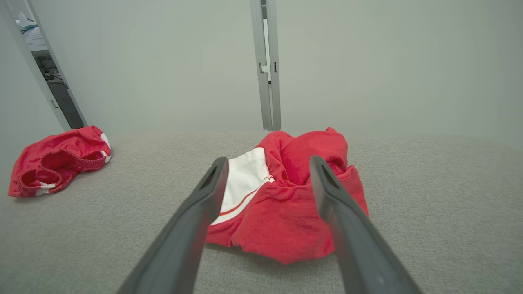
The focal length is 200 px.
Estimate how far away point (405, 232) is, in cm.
22.4
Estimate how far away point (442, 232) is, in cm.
21.8
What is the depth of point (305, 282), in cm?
19.3
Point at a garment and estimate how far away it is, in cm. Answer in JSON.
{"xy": [269, 223], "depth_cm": 18.8}
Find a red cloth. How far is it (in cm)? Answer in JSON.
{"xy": [48, 159], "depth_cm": 35.7}
